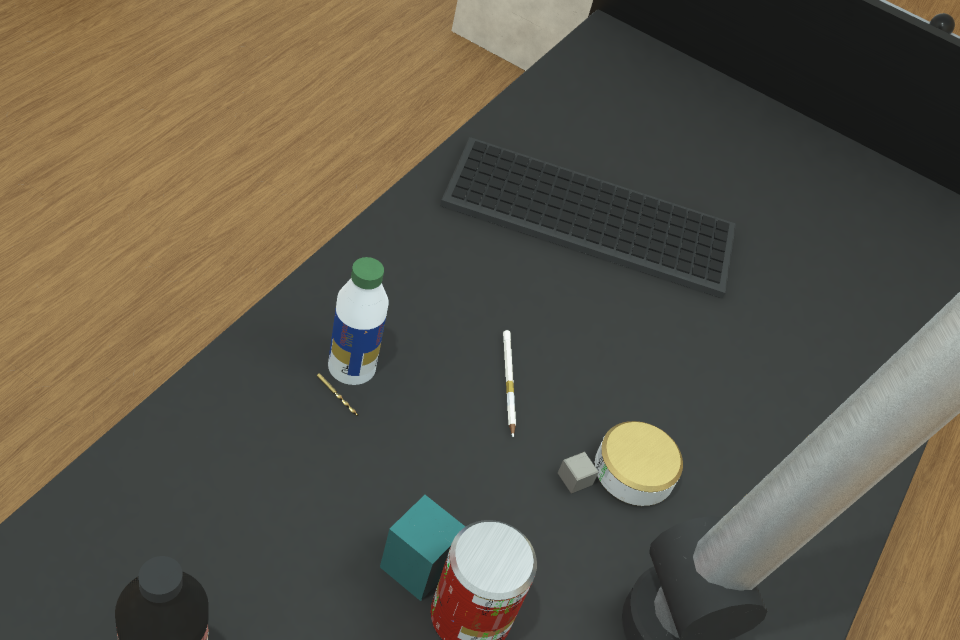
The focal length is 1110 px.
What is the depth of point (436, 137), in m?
2.850
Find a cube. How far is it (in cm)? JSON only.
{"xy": [578, 472], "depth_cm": 109.5}
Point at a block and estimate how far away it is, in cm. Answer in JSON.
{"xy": [419, 546], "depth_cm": 95.9}
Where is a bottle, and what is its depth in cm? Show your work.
Position in the image: (359, 324)
Endpoints: (335, 316), (383, 325)
Span in the image = sqrt((383 - 335)^2 + (325 - 316)^2) = 49 px
Physical span ≈ 4.8 cm
Depth = focal length * physical span / span in the image = 1110 * 4.8 / 49 = 108.7 cm
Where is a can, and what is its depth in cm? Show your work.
Position in the image: (483, 582)
Endpoints: (443, 570), (524, 598)
Span in the image = sqrt((524 - 443)^2 + (598 - 570)^2) = 86 px
Physical span ≈ 7.1 cm
Depth = focal length * physical span / span in the image = 1110 * 7.1 / 86 = 91.6 cm
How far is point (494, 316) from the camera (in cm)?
124.6
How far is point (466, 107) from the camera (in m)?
2.955
